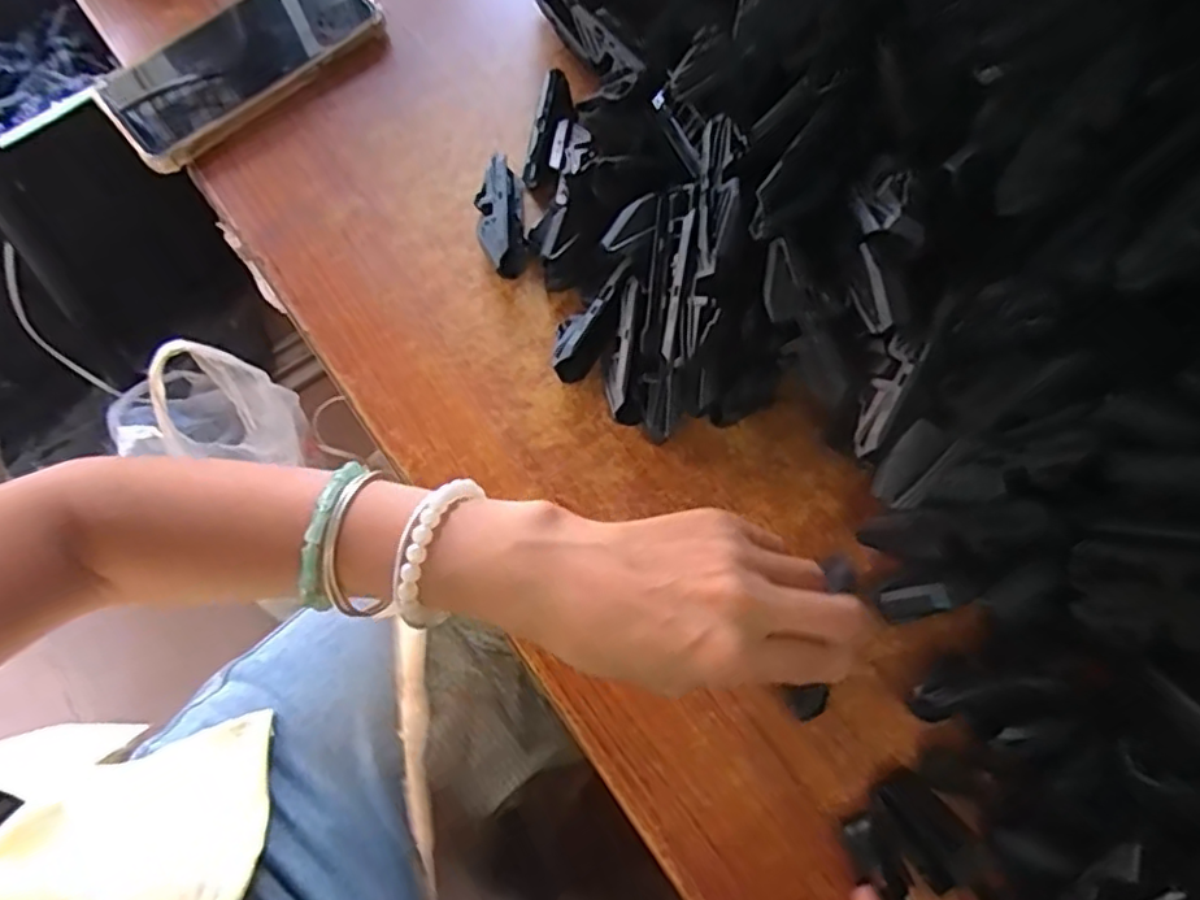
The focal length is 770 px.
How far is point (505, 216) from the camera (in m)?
0.408
